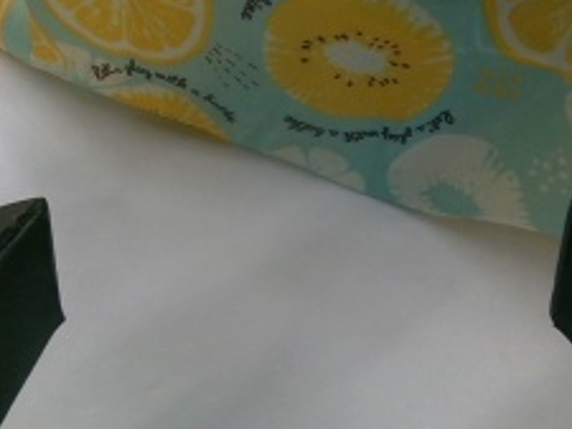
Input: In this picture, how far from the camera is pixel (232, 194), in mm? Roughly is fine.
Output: 196
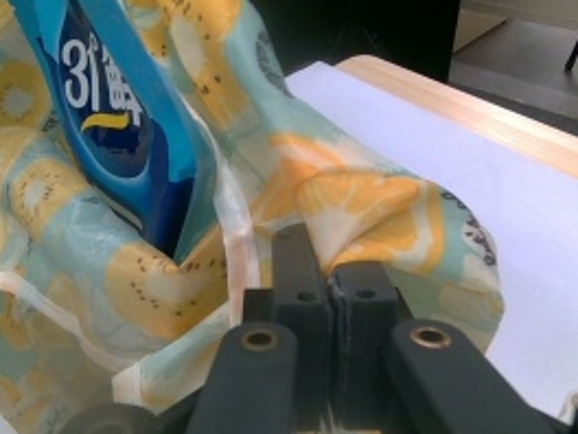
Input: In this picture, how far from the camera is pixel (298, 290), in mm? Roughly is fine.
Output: 82
